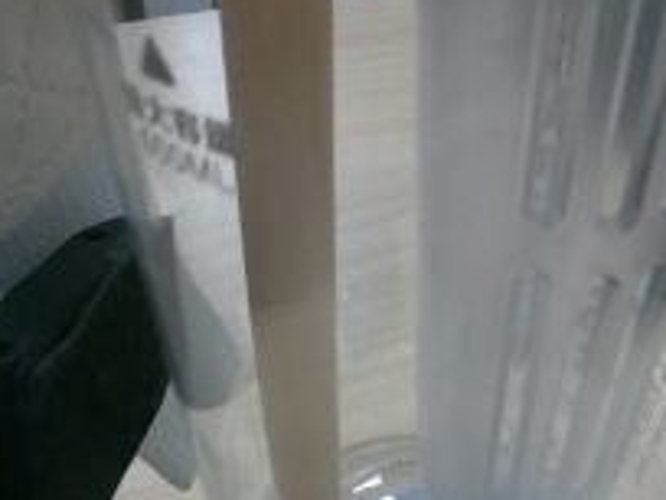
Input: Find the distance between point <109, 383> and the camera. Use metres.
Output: ~0.080 m.
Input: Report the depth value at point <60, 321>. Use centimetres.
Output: ~7.3 cm.
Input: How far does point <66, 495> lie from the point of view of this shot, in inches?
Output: ~2.9 in.
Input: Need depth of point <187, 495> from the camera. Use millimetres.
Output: ~163 mm.
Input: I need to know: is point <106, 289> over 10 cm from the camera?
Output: Nope.
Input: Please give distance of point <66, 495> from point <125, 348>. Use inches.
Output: ~0.6 in.
